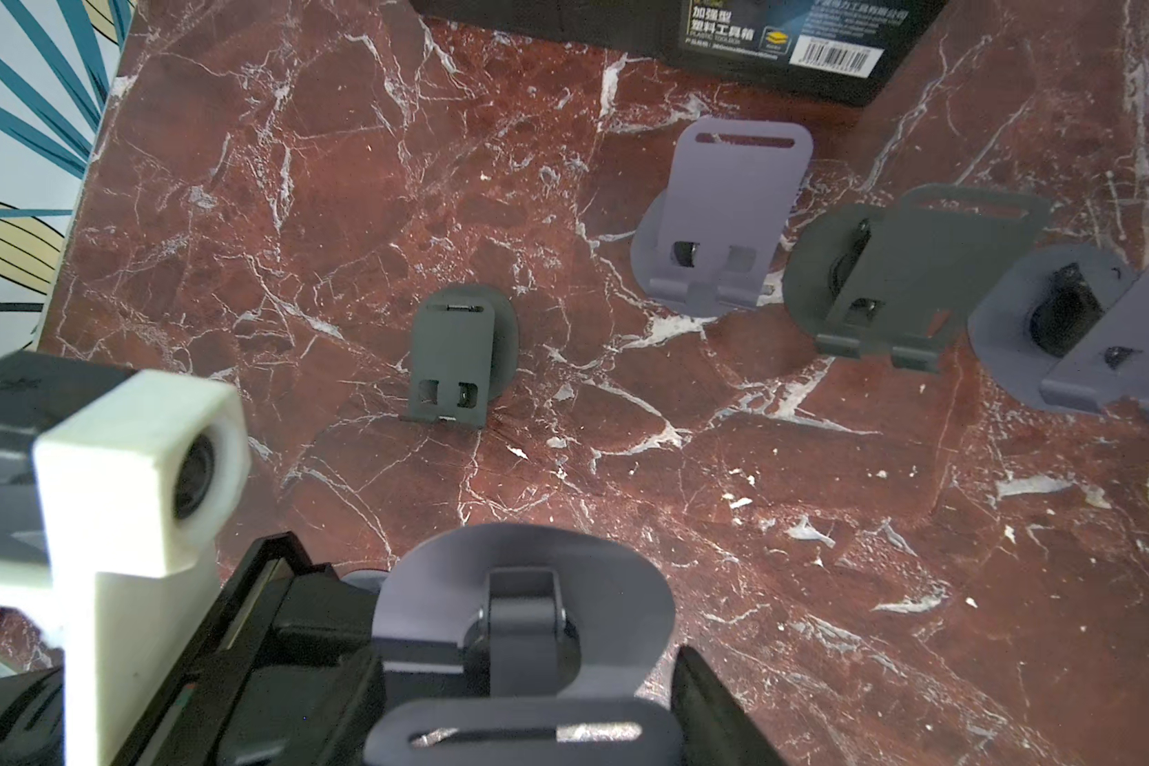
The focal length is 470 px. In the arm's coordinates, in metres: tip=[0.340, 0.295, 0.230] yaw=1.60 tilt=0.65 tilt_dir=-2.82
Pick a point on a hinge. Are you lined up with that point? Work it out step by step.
Hinge: pixel (521, 617)
Where the gripper would land if lowered straight down: (525, 672)
Offset right in the picture ≈ -0.004 m
Offset up in the picture ≈ 0.007 m
Picture right, in the arm's axes = (cos(yaw), sin(yaw)) = (cos(1.60), sin(1.60)) = (-0.029, 1.000)
Picture up, in the arm's axes = (-sin(yaw), cos(yaw)) = (-1.000, -0.029)
Move = offset right × picture right + offset up × picture up = -0.004 × (-0.029, 1.000) + 0.007 × (-1.000, -0.029) = (-0.007, -0.004) m
Goal = tip + move = (0.340, 0.295) + (-0.007, -0.004) = (0.333, 0.291) m
Distance to move = √((-0.007)² + (-0.004)²) = 0.008 m
Lined up (within 0.02 m)? 0.008 < 0.02, so yes
